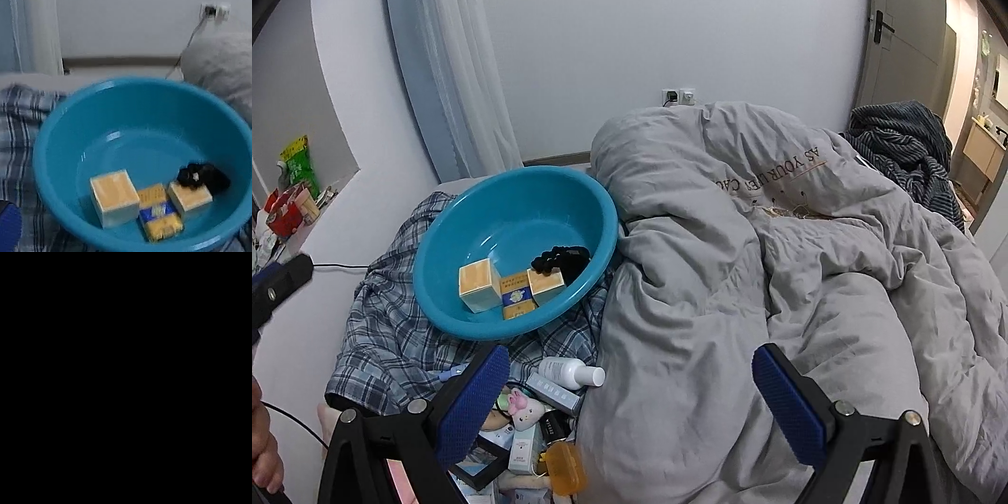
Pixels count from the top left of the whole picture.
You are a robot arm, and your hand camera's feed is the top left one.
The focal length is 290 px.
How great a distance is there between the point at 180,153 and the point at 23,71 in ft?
2.11

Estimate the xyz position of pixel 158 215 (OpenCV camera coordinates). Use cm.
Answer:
(4.7, 13.4, 42.5)

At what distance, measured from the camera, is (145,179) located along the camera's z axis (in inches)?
19.62

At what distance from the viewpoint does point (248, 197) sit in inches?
14.40

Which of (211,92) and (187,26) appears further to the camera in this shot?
(187,26)

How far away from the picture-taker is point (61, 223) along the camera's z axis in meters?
0.34

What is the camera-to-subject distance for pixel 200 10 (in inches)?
56.73

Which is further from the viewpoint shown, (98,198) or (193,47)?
(193,47)

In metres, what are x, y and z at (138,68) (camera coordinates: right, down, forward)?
(0.071, -0.324, 1.629)

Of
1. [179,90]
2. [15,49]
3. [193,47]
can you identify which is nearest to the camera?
[179,90]

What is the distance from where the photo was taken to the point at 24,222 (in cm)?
42.3

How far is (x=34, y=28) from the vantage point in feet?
2.81

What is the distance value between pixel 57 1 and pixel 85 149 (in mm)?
1117

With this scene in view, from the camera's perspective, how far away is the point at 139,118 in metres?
0.57

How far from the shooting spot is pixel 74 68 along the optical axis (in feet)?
5.24

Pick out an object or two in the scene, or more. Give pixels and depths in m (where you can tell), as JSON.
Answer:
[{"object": "black hair tie", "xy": [202, 177]}, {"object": "blue basin", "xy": [68, 125], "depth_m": 0.486}]

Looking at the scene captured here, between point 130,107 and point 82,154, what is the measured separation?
12.9 centimetres

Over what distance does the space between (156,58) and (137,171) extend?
4.000ft
